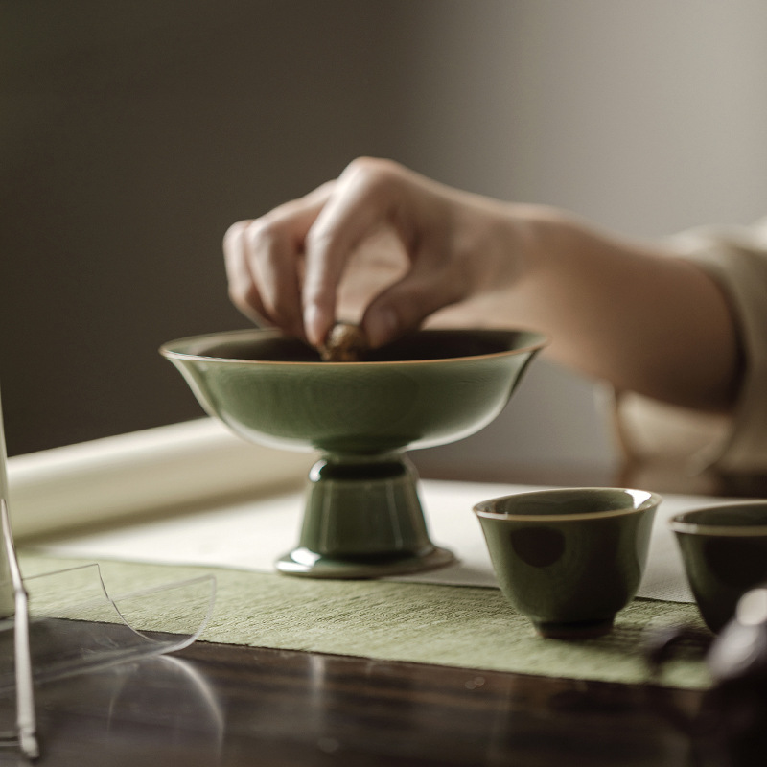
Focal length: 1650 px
The object referred to as the bowl foot @ 360,566 is roughly seven centimetres long.
Of the small green teacup @ 569,554 and the bowl foot @ 360,566, the camera is farther from the bowl foot.
